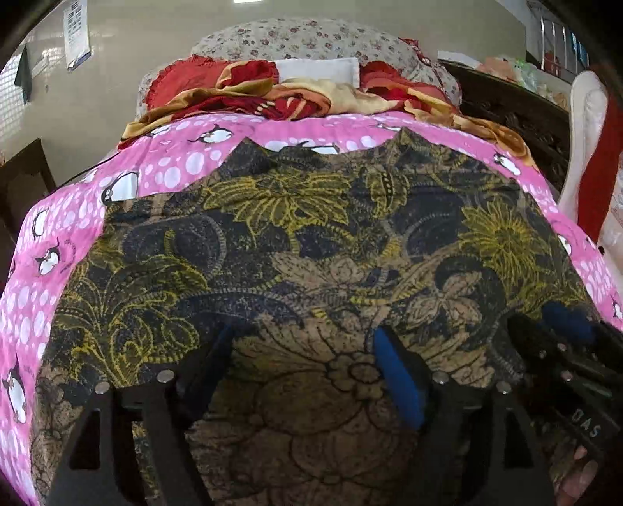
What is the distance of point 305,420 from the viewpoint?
0.083 metres

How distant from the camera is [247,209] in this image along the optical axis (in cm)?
15.2

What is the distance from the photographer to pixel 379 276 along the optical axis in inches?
5.03

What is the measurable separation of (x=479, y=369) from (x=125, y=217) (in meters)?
0.262

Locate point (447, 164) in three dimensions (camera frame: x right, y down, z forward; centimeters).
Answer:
(12.8, -8.9, 16.6)

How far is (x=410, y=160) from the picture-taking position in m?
0.167

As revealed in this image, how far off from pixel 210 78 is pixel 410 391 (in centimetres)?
77.4

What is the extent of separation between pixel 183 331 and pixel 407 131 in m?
0.223

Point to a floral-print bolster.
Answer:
[304,37]

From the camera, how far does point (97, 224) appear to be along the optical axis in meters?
0.164

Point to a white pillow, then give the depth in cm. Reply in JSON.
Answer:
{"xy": [319, 67], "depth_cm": 55.4}

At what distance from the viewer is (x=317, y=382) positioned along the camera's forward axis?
0.307ft

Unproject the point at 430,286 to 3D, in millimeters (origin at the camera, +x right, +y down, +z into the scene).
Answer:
(73, 12, 120)

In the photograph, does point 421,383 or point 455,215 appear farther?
point 455,215

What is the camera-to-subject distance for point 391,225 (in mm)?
147

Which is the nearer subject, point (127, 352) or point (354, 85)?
point (127, 352)

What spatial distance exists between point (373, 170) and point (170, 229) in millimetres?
155

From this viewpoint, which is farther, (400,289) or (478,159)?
(478,159)

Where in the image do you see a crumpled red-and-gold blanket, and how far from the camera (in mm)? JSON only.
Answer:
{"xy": [311, 97], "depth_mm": 245}

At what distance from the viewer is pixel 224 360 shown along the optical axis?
3.67 inches
